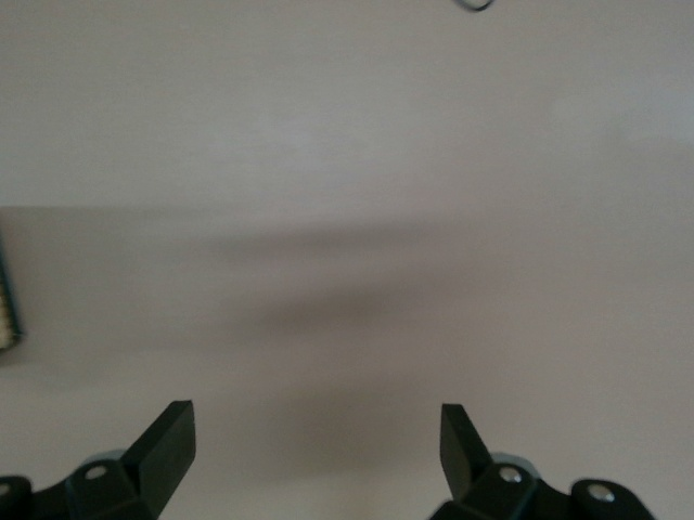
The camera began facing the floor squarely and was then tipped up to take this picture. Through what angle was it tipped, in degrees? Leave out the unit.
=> 11
